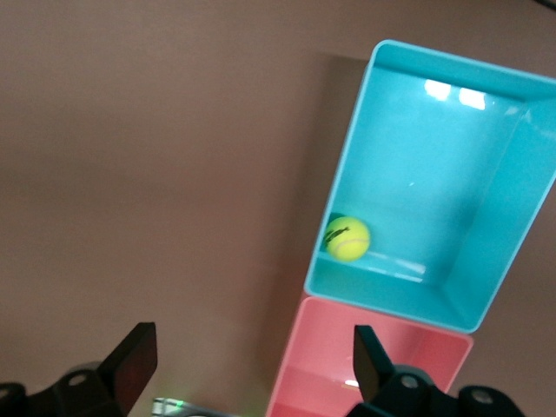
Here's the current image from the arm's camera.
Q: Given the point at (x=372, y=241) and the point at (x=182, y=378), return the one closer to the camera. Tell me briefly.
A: Going with the point at (x=372, y=241).
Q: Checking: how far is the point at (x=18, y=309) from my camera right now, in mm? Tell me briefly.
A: 628 millimeters.
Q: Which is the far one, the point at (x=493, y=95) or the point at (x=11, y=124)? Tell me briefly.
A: The farther one is the point at (x=11, y=124).
